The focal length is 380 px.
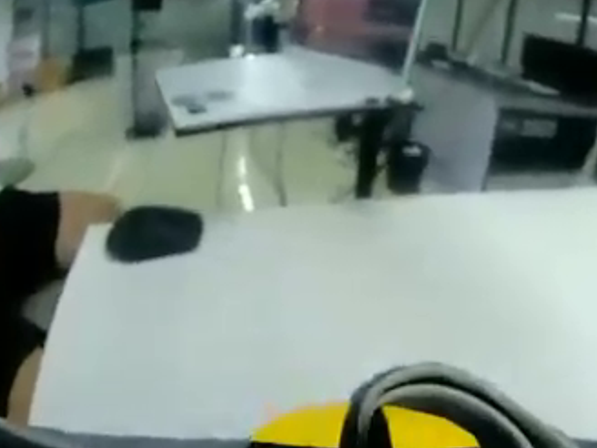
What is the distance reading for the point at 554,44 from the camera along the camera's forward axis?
2.410 meters

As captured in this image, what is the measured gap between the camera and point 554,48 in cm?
241.1

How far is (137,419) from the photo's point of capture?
201 mm

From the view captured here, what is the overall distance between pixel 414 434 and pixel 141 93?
11.987 ft

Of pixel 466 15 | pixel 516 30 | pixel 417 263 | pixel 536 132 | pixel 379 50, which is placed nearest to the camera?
pixel 417 263

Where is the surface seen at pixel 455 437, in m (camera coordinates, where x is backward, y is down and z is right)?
(-0.079, 0.053, 0.037)

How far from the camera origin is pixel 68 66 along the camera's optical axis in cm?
369.5

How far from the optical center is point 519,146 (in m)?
1.934

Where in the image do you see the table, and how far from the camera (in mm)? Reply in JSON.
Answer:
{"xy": [475, 295], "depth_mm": 308}

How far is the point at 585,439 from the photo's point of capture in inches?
6.69

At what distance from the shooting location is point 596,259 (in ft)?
1.169

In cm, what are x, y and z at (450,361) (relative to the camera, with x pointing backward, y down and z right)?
(-24.6, 9.8, 10.6)

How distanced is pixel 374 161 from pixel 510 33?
382.1 centimetres

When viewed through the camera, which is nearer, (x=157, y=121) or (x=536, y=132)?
(x=536, y=132)

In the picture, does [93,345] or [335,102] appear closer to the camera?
[93,345]

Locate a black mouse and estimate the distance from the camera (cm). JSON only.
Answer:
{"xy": [153, 232], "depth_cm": 35.1}

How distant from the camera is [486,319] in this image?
28.2cm

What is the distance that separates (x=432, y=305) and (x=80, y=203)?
2.391ft

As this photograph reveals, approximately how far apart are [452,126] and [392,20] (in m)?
1.893
